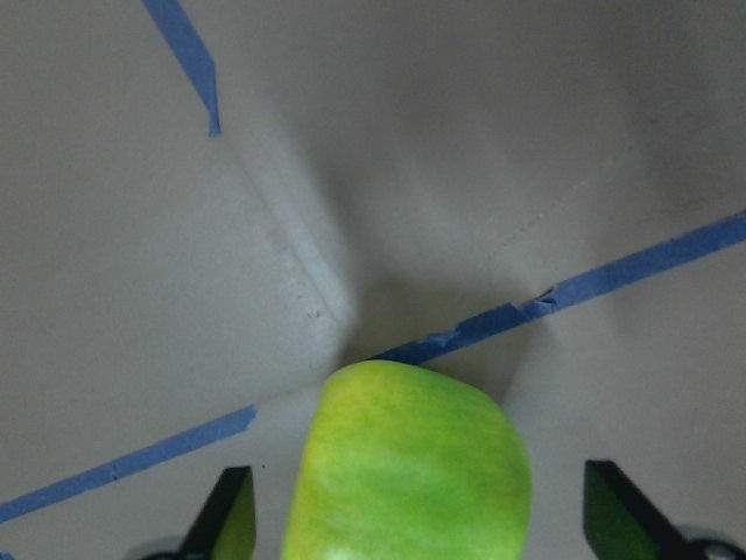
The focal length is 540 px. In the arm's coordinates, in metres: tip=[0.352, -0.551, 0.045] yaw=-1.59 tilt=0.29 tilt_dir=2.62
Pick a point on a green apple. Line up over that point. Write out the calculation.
Green apple: at (415, 473)
Where the gripper would land: (415, 475)
Gap right in the picture ≈ 0.001 m
Gap up in the picture ≈ 0.010 m
Picture right, in the arm's axes = (cos(yaw), sin(yaw)) = (cos(-1.59), sin(-1.59)) = (-0.019, -1.000)
Picture up, in the arm's axes = (-sin(yaw), cos(yaw)) = (1.000, -0.019)
Move = gap right · picture right + gap up · picture up = 0.001 · (-0.019, -1.000) + 0.010 · (1.000, -0.019) = (0.010, -0.001) m
Target = tip + move = (0.352, -0.551) + (0.010, -0.001) = (0.362, -0.552) m
Distance to move = √(0.010² + (-0.001)²) = 0.010 m
Already lined up (within 0.02 m)? 0.010 < 0.02, so yes
